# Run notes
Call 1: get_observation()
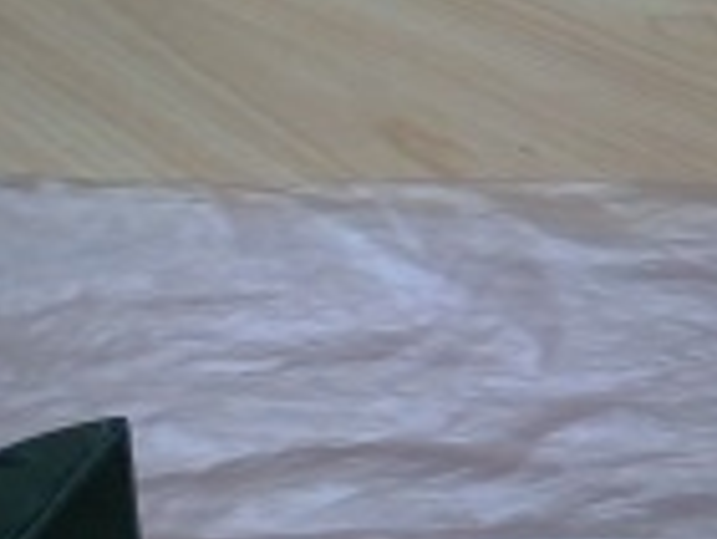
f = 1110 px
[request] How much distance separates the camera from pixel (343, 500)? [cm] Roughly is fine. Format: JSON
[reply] {"answer_cm": 18}
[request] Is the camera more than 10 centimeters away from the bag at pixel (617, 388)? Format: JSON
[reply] {"answer": true}
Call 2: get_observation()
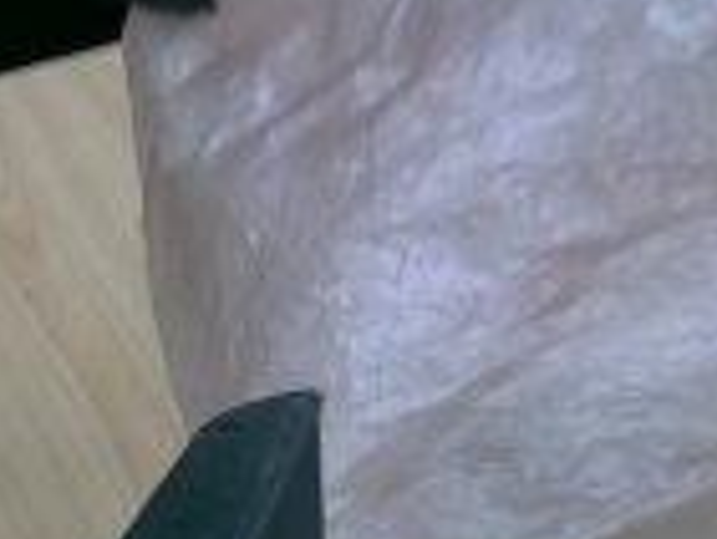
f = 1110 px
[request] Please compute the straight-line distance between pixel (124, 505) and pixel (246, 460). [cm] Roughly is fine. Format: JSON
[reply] {"answer_cm": 25}
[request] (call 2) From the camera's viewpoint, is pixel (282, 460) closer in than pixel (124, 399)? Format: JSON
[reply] {"answer": true}
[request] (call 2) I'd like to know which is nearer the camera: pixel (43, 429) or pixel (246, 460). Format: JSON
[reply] {"answer": "pixel (246, 460)"}
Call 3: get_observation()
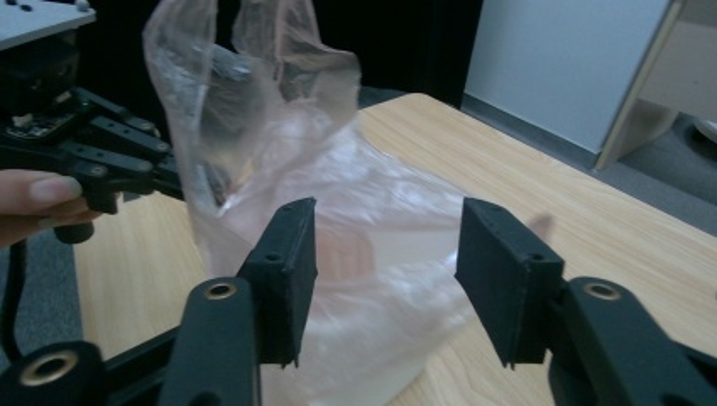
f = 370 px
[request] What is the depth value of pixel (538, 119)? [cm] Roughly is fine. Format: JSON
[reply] {"answer_cm": 162}
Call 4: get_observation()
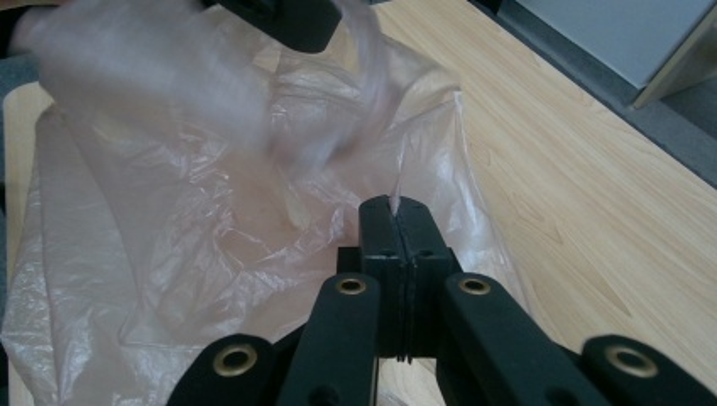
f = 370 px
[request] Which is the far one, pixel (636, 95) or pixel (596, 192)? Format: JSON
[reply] {"answer": "pixel (636, 95)"}
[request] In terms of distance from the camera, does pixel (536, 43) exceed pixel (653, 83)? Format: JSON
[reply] {"answer": true}
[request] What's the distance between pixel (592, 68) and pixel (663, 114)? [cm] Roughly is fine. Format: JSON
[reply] {"answer_cm": 30}
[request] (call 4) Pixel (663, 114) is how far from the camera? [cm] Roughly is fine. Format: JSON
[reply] {"answer_cm": 132}
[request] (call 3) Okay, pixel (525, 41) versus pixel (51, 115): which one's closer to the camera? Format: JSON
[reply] {"answer": "pixel (51, 115)"}
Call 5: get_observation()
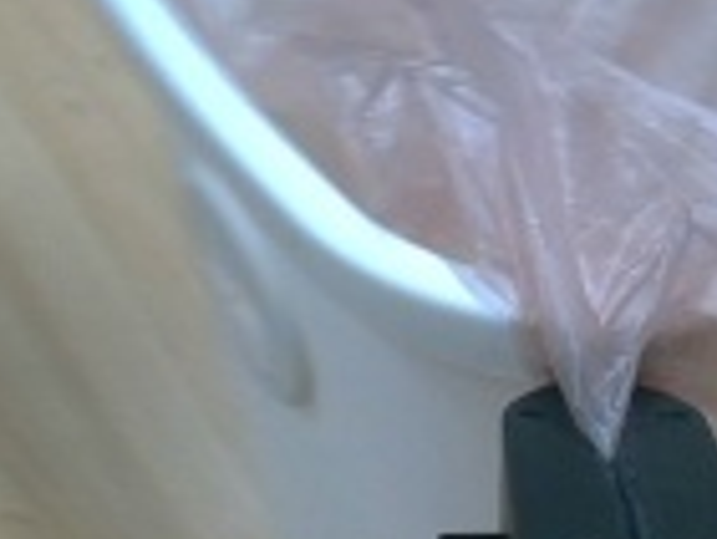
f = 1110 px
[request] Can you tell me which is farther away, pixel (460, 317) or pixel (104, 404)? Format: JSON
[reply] {"answer": "pixel (104, 404)"}
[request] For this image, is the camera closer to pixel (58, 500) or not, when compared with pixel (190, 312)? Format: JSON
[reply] {"answer": true}
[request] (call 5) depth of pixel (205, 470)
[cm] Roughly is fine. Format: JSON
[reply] {"answer_cm": 28}
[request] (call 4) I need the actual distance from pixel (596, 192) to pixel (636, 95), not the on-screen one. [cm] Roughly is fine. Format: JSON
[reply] {"answer_cm": 130}
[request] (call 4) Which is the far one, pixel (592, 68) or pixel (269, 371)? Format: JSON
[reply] {"answer": "pixel (592, 68)"}
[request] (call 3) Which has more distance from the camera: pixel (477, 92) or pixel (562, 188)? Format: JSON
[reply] {"answer": "pixel (477, 92)"}
